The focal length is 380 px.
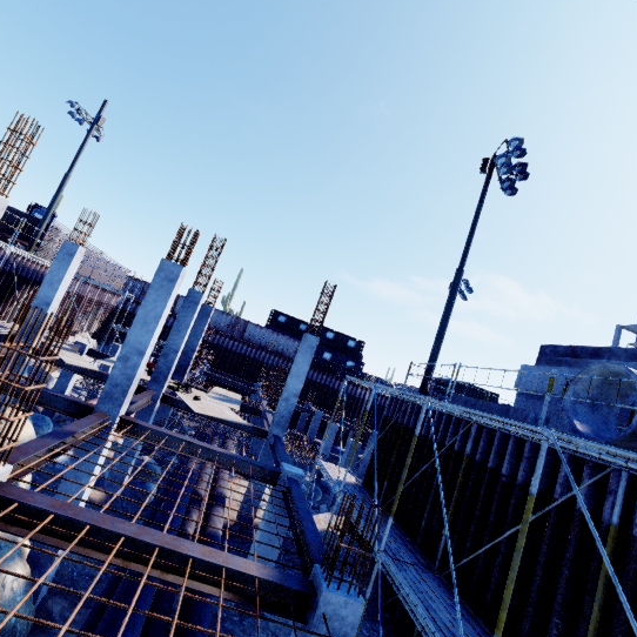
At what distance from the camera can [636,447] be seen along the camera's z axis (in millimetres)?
7437

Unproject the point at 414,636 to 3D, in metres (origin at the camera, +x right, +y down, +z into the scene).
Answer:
(2.35, 7.90, 9.84)

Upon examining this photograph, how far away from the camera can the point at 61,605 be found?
9333 mm

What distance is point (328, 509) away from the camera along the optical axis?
65.9 feet

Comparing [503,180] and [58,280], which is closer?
[58,280]

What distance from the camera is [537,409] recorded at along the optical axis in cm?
1315

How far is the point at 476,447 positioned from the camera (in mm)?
10352

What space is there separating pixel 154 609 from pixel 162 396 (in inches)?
312

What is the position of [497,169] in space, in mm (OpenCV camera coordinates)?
(7705, -6469, 16401)

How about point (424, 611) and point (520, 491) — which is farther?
point (520, 491)

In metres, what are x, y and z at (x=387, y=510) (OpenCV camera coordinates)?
(2.32, 6.60, 13.39)

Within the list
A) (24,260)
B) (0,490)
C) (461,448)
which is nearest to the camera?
(0,490)

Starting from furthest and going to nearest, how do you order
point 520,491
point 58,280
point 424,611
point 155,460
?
point 155,460, point 58,280, point 520,491, point 424,611

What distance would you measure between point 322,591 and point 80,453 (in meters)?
7.07

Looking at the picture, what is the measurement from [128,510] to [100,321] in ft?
80.6

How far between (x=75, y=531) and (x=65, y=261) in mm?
12177

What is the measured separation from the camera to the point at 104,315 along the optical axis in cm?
3405

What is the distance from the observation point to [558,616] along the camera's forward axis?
6.75 m

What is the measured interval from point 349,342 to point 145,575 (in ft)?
139

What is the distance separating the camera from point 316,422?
1189 inches

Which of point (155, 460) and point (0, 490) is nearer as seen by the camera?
point (0, 490)

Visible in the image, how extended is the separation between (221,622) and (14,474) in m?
6.35

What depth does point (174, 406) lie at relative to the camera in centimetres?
1446
